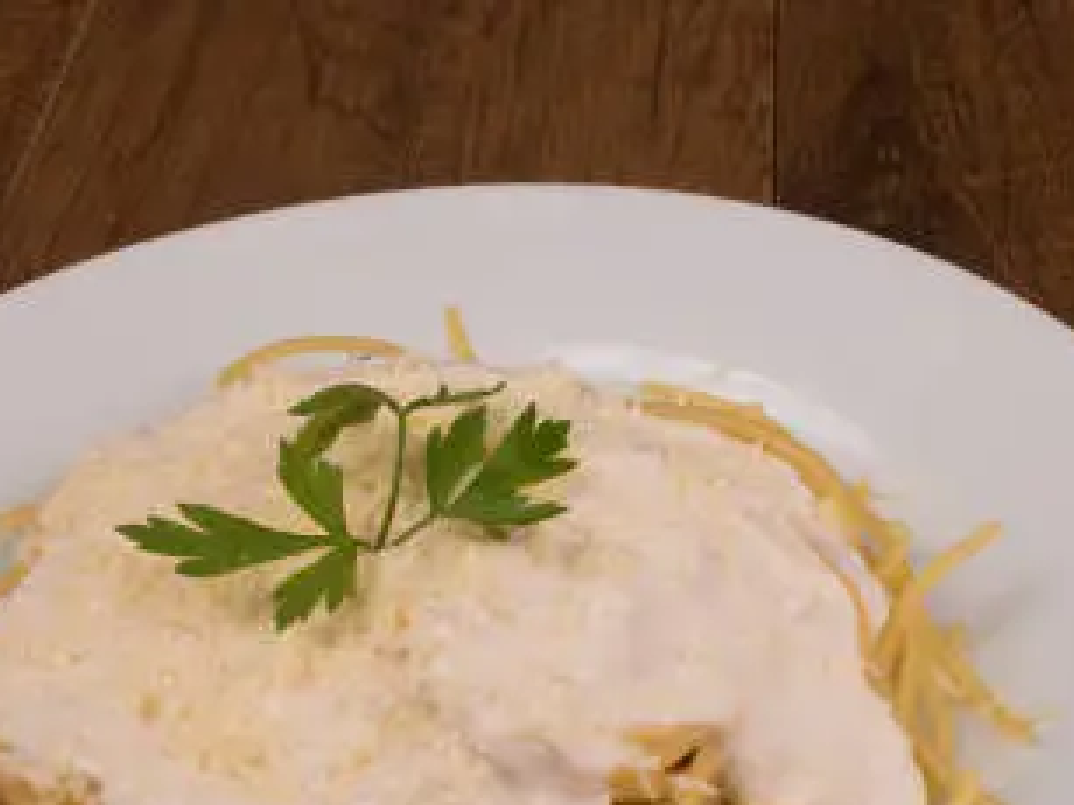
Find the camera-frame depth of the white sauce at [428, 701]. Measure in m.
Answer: Depth: 0.446 metres.
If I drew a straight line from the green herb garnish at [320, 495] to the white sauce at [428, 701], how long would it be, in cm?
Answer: It comes to 3.8 centimetres.
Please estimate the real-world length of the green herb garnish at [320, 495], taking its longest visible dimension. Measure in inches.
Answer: It's about 2.6 inches long.
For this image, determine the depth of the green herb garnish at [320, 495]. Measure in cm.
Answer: Somewhere near 45.8 centimetres.
